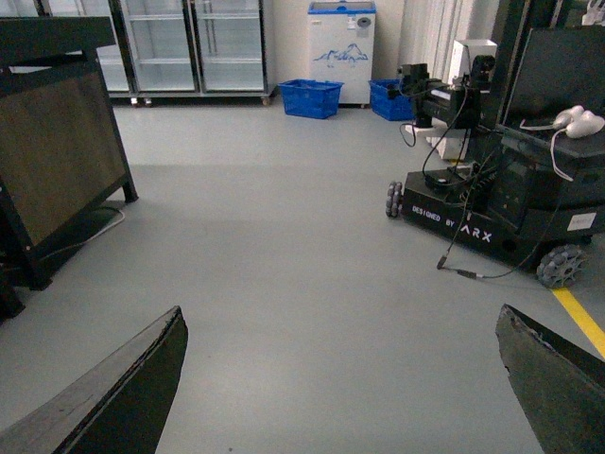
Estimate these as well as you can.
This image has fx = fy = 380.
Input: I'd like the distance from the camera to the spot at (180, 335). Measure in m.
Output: Somewhere near 0.095m.
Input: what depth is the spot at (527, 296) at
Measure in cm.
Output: I'd estimate 114.0cm.
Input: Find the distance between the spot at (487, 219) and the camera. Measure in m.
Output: I'd say 1.246m.
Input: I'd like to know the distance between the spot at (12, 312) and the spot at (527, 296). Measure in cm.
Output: Just about 154.6cm.
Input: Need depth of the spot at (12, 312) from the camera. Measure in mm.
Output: I'd say 1106mm.
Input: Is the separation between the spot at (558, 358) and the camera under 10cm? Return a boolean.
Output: True
